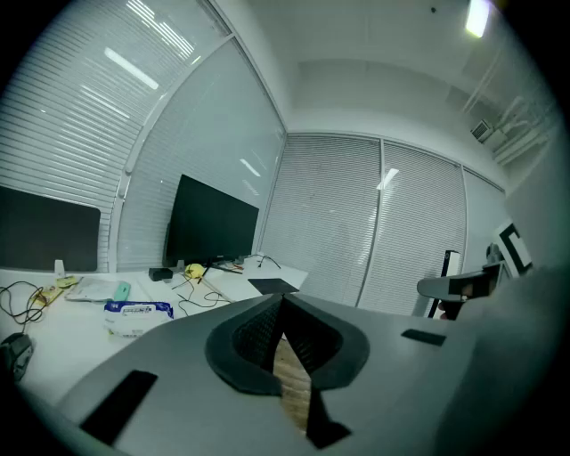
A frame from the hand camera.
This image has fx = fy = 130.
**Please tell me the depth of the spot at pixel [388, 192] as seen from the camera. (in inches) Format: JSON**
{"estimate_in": 43.4}

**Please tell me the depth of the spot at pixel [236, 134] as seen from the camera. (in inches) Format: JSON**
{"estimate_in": 32.8}

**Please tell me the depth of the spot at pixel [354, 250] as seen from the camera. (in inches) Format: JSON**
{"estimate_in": 46.4}

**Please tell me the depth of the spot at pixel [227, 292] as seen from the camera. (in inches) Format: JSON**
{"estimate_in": 21.4}

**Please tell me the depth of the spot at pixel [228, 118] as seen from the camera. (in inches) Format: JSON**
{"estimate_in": 28.4}

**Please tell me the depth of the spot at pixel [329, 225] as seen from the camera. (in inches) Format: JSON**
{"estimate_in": 50.0}

